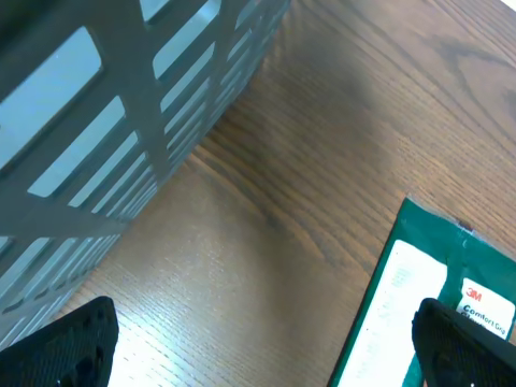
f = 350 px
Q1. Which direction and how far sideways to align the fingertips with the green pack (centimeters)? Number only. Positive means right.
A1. 15.3

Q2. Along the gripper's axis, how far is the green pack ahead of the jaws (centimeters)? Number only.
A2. 17.4

